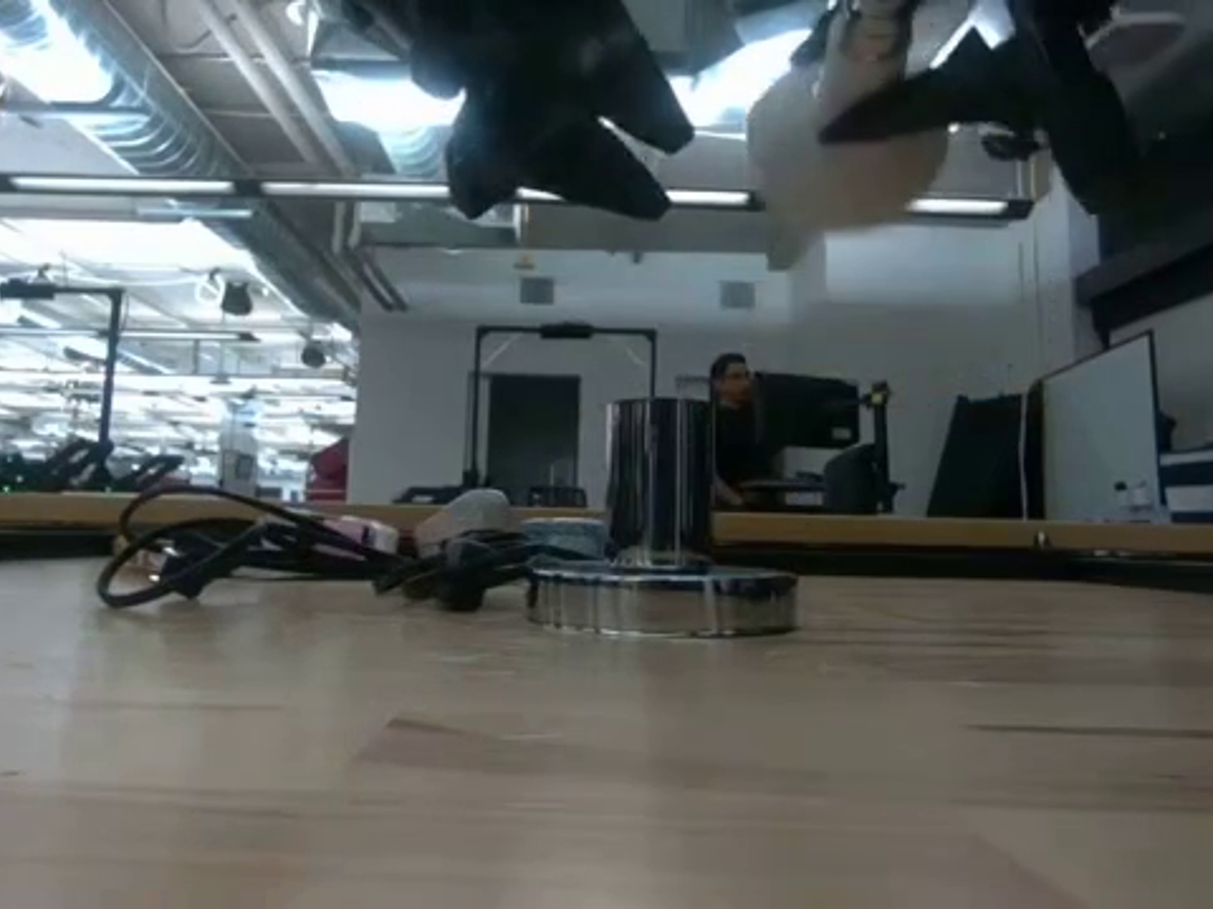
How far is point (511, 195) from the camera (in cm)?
38.2
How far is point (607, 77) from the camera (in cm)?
26.2
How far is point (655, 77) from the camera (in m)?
0.27
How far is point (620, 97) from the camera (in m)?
0.26
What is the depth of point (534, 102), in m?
0.33
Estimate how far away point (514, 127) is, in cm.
31.8
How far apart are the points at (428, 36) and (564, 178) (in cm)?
6.7
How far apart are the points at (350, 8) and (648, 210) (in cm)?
14.2
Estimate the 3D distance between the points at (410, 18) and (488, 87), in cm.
4.1
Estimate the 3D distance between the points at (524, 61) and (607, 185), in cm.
5.9
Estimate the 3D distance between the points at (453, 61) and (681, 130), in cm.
9.9
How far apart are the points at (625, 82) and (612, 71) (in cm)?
0.5
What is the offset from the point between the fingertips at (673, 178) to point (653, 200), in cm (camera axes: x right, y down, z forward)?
-0.5, 0.3, 1.7
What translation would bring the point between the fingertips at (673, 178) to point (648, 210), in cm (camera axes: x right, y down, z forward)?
-0.7, 0.7, 1.6
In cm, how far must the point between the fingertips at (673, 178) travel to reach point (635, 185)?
2.2
